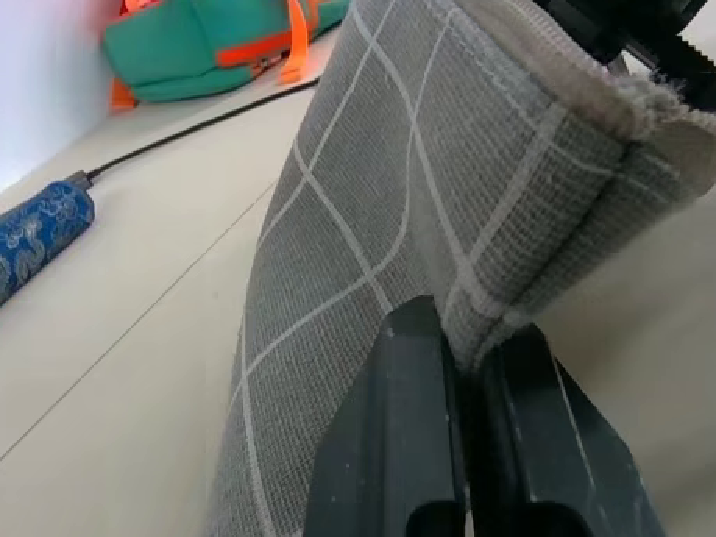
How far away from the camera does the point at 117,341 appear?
0.944 feet

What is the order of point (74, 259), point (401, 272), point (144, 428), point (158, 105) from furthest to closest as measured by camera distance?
point (158, 105), point (74, 259), point (144, 428), point (401, 272)

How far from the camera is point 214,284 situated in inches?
11.58

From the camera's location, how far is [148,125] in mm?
620

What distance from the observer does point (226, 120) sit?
1.691 feet

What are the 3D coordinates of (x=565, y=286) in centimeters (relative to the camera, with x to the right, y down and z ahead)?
(2.4, 0.2, 6.9)

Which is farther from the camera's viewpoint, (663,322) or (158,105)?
(158,105)

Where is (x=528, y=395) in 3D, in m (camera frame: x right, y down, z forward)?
(0.018, 0.013, 0.063)

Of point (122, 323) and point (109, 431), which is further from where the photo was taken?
point (122, 323)

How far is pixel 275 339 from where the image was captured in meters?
0.13

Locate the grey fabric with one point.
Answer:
[421, 169]

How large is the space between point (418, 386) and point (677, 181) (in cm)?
3.4

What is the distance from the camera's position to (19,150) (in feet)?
2.11

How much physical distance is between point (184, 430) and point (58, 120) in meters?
0.57

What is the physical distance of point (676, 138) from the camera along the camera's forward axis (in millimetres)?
59

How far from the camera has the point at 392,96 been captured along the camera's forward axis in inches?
4.85

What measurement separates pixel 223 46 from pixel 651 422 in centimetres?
52.7

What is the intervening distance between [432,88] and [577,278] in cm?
4.4
